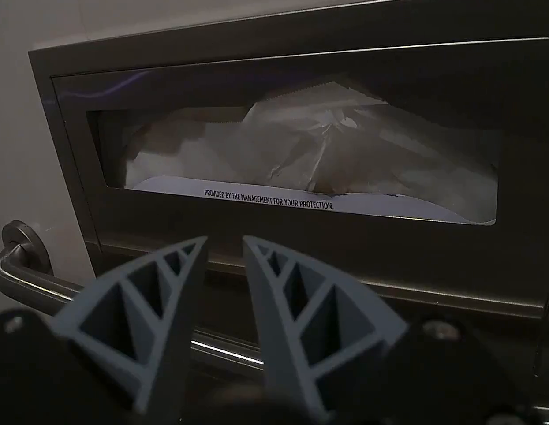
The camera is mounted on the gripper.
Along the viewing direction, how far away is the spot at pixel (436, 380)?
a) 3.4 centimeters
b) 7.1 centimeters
b
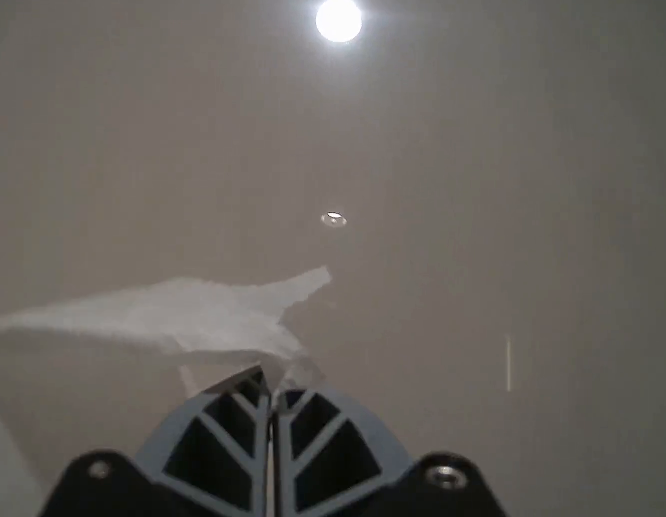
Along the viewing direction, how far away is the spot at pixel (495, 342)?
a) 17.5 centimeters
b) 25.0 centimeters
a
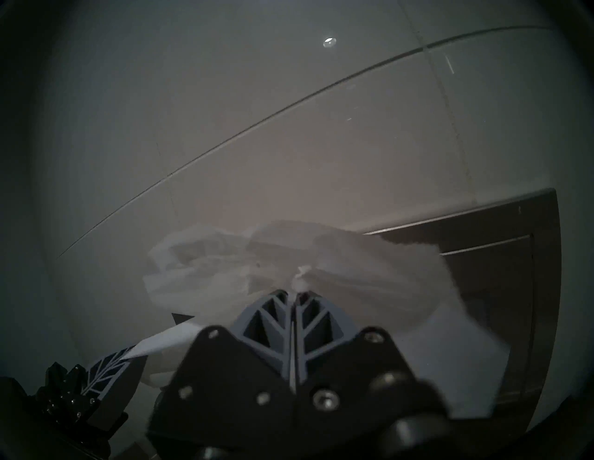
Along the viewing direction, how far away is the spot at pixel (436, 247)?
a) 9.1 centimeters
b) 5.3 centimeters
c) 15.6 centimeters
c
